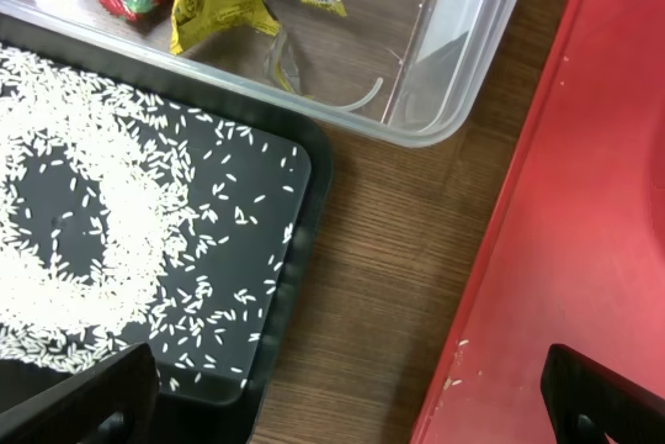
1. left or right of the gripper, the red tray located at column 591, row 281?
That's right.
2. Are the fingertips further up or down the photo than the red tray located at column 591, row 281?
In the photo, the fingertips appear further down.
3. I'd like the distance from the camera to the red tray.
It's about 261 mm away.
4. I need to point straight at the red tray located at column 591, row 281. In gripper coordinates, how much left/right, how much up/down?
You'd move 157 mm right and 77 mm down.
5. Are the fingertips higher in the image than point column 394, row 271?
No.
